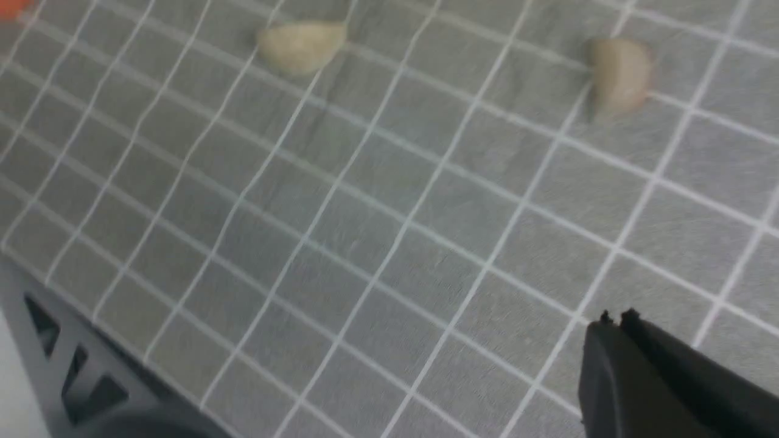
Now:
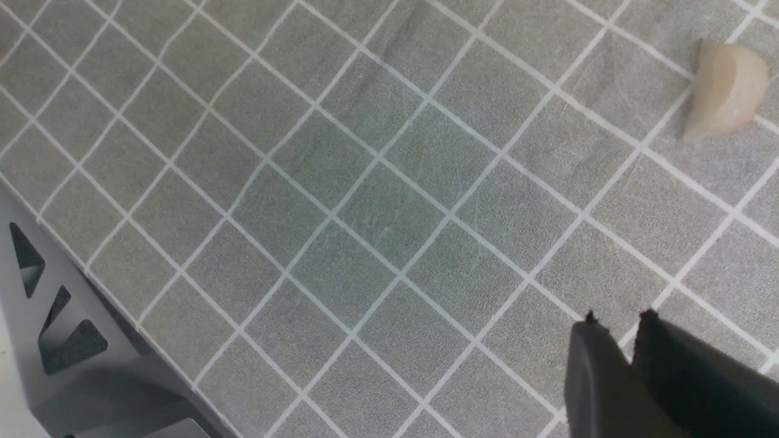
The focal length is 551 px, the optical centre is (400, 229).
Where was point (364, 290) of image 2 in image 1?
[343, 300]
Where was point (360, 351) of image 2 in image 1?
[347, 353]
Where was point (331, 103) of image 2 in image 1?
[289, 145]
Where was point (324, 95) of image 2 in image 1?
[281, 139]
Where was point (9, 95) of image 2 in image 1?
[7, 180]
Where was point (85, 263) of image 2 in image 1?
[92, 313]
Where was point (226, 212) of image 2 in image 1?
[211, 250]
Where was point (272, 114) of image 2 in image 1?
[241, 159]
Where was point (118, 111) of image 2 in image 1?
[107, 180]
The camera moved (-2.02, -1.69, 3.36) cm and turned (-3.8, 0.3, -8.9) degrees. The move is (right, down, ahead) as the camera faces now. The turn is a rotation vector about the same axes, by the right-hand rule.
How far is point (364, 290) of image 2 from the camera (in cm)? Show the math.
Same point in image 1: (343, 300)
Lens distortion: small
Without the rotation = (343, 300) rotated by (3.8, -0.3, 8.9) degrees = (333, 253)
Disparity in y = 253 − 290 = -37 px
Pixels from centre = 253 − 229 = 24 px
Depth = (focal length × move down − pixels from centre × move ahead) / disparity = (551 × (-1.69) − 24 × 3.36) / (-37) = (-931.19 − 80.64) / (-37) = -1011.83 / (-37) = 27.3 cm
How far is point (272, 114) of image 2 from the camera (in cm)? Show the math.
Same point in image 1: (241, 159)
Lens distortion: small
Without the rotation = (241, 159) rotated by (3.8, -0.3, 8.9) degrees = (252, 97)
Disparity in x = 252 − 272 = -20 px
Pixels from centre = 252 − 400 = -148 px
Depth = (focal length × move right − pixels from centre × move ahead) / disparity = (551 × (-2.02) − (-148) × 3.36) / (-20) = (-1113.02 − (-497.28)) / (-20) = -615.74 / (-20) = 30.8 cm
